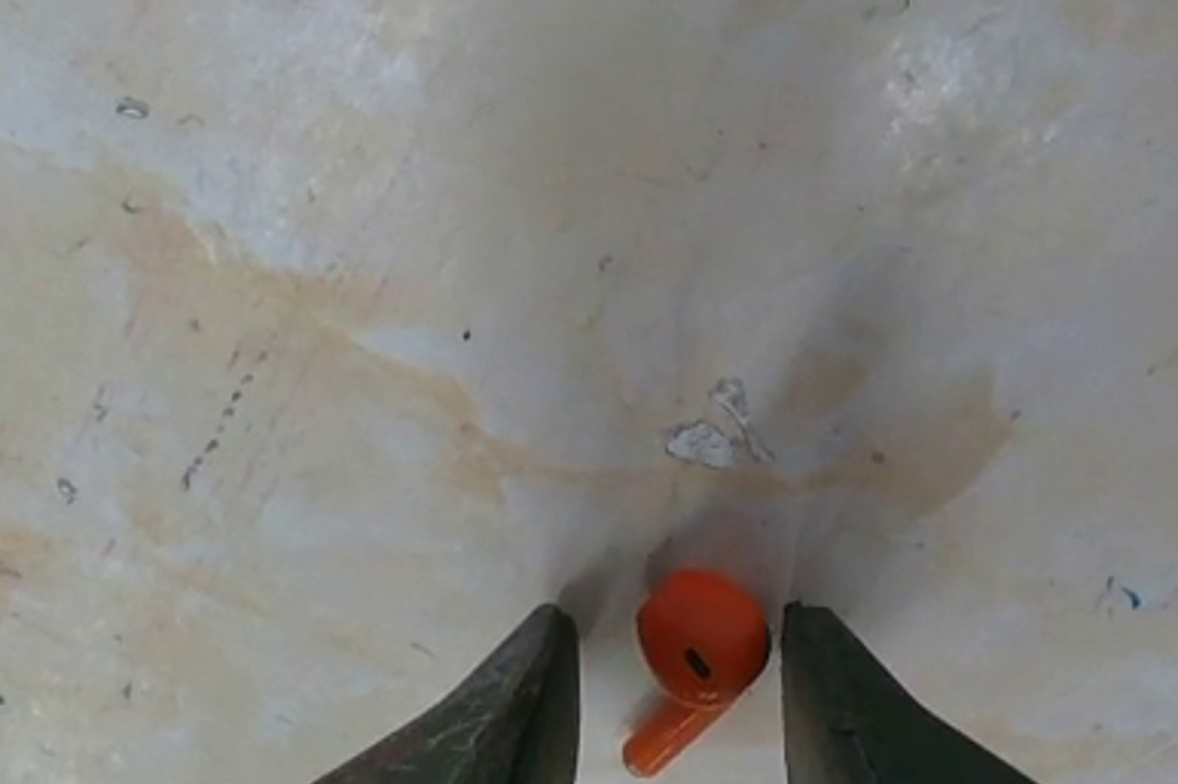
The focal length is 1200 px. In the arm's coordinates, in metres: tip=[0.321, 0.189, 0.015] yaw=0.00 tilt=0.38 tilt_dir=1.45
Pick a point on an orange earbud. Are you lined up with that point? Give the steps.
Orange earbud: at (700, 620)
Where the gripper would land: (687, 623)
Gap right in the picture ≈ 0.002 m
Gap up in the picture ≈ 0.002 m
Picture right, in the arm's axes = (cos(yaw), sin(yaw)) = (cos(0.00), sin(0.00)) = (1.000, 0.000)
Picture up, in the arm's axes = (-sin(yaw), cos(yaw)) = (0.000, 1.000)
Move = gap right × picture right + gap up × picture up = 0.002 × (1.000, 0.000) + 0.002 × (0.000, 1.000) = (0.002, 0.002) m
Target = tip + move = (0.321, 0.189) + (0.002, 0.002) = (0.323, 0.191) m
Distance to move = √(0.002² + 0.002²) = 0.003 m
Lined up (within 0.02 m)? 0.003 < 0.02, so yes
